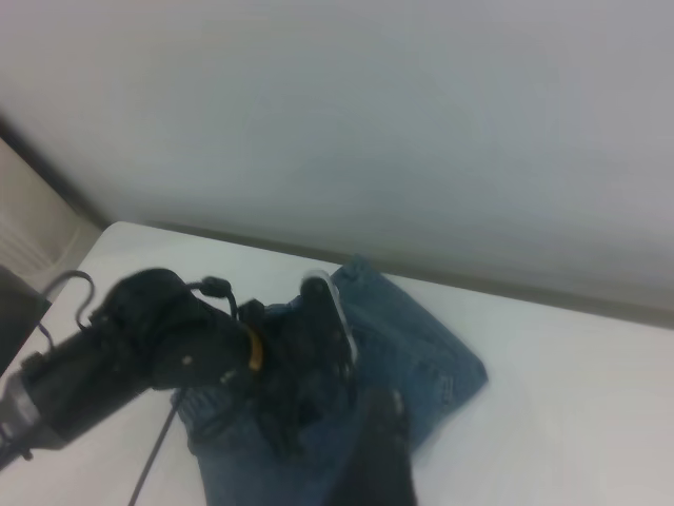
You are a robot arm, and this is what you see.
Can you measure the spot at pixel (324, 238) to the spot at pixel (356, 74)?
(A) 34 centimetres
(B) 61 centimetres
A
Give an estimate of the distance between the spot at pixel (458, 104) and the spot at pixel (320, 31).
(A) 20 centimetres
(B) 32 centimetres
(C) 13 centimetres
C
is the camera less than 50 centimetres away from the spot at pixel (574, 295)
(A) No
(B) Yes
A
